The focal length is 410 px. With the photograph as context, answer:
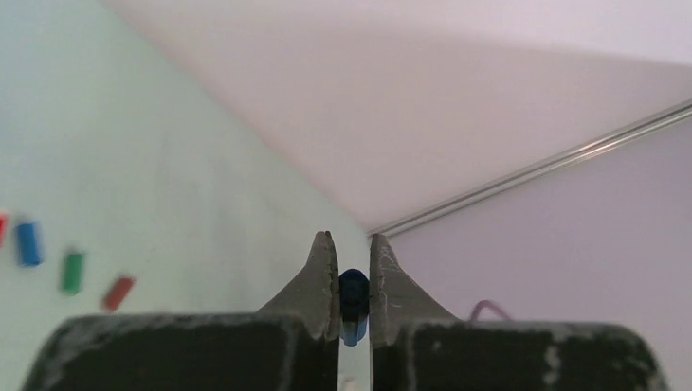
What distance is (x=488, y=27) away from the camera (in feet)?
1.909

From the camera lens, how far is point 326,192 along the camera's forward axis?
864 mm

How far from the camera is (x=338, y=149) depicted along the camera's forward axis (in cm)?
75.5

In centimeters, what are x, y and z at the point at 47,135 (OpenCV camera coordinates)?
(-25.1, -5.0, 35.2)

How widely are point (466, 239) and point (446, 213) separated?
3.15 inches

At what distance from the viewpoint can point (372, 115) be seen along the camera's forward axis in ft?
2.287

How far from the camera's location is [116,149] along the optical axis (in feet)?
1.352

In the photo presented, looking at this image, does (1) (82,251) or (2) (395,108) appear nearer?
(1) (82,251)

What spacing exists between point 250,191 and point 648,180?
80.0cm

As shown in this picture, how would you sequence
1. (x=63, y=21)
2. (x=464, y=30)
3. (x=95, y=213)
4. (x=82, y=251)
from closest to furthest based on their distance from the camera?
(x=82, y=251), (x=95, y=213), (x=63, y=21), (x=464, y=30)

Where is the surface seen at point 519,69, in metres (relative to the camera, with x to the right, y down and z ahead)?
(0.288, -0.209, 0.658)

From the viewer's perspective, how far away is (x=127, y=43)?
489 millimetres

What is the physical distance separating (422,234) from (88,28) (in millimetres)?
793

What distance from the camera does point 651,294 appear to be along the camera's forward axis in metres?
0.735

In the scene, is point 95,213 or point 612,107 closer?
point 95,213

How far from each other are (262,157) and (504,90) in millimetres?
431

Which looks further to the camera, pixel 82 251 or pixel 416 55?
pixel 416 55

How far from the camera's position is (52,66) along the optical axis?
0.383 metres

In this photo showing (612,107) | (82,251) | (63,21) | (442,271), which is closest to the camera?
(82,251)

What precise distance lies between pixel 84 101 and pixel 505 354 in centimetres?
46.4

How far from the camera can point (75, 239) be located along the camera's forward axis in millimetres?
337

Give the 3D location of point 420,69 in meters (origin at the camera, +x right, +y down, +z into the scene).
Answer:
(0.116, -0.196, 0.629)

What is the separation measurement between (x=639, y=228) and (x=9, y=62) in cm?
99.3
